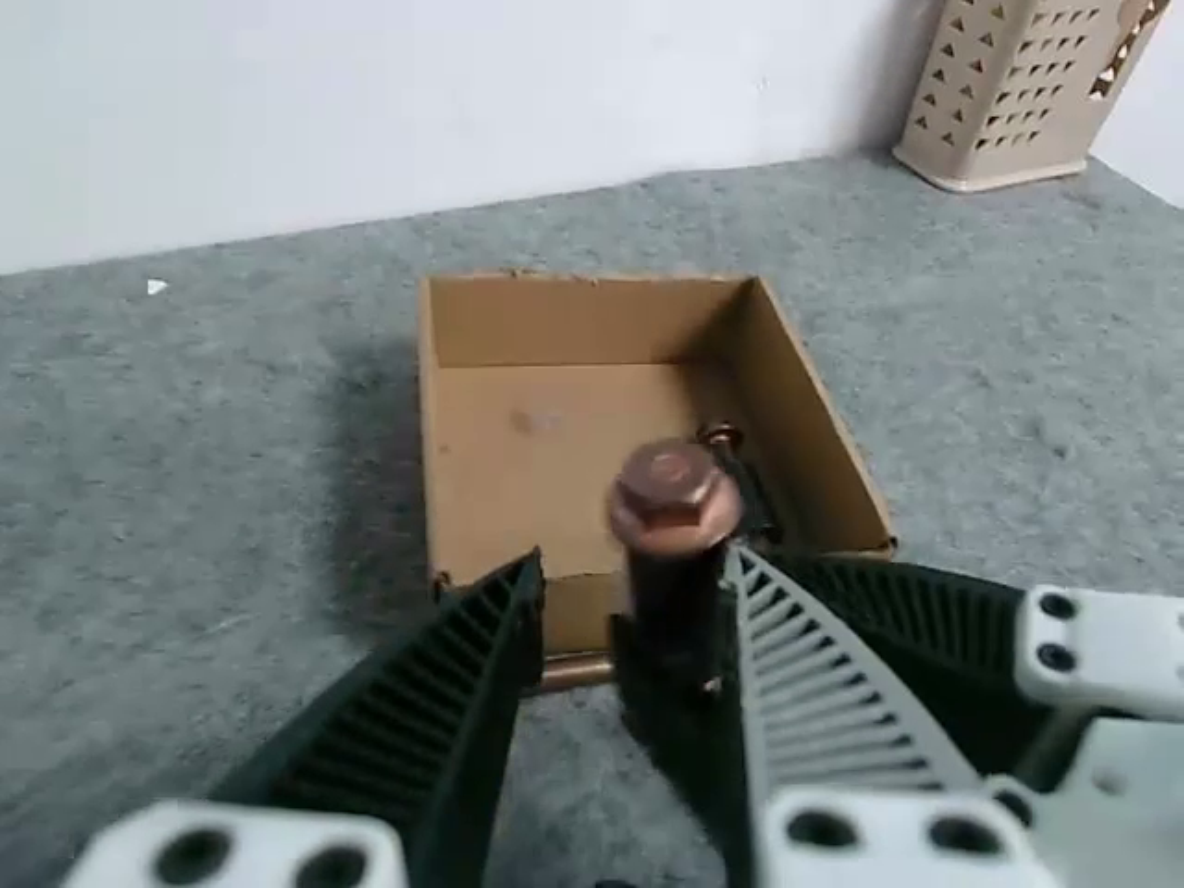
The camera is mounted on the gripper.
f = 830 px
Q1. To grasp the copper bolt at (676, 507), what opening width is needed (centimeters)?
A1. about 2.0 centimeters

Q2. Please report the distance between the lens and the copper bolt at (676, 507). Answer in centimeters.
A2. about 12.5 centimeters

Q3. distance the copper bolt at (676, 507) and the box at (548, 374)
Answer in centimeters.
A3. about 26.5 centimeters

